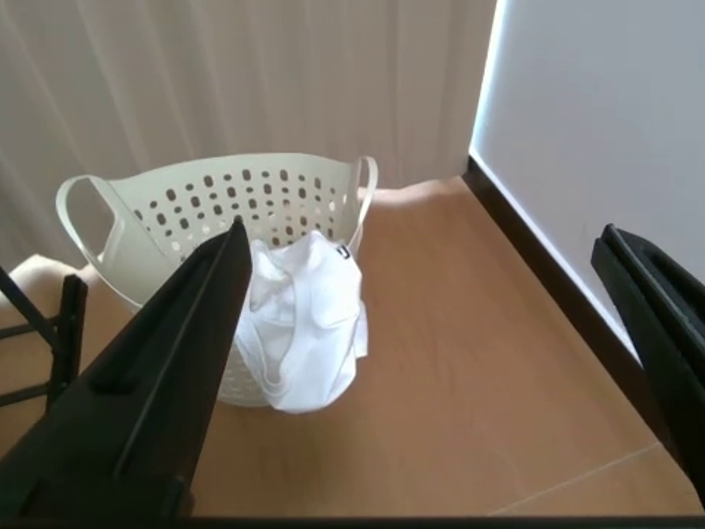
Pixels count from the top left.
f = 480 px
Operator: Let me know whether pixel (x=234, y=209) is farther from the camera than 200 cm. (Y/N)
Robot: N
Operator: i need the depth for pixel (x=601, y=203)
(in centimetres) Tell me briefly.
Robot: Along the camera's viewing axis, pixel (x=601, y=203) is 84.5 cm out.
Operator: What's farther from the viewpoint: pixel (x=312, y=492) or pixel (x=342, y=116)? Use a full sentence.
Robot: Comparing pixel (x=312, y=492) with pixel (x=342, y=116), the object at greater depth is pixel (x=342, y=116).
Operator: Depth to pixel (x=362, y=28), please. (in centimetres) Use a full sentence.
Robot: From the look of it, pixel (x=362, y=28) is 96.0 cm from the camera.
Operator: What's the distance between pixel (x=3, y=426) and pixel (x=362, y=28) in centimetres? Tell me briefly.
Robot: Straight-line distance, pixel (x=3, y=426) to pixel (x=362, y=28): 99.6 cm.
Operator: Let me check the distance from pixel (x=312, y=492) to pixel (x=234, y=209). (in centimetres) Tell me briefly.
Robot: The estimated distance from pixel (x=234, y=209) to pixel (x=312, y=492) is 53.3 cm.
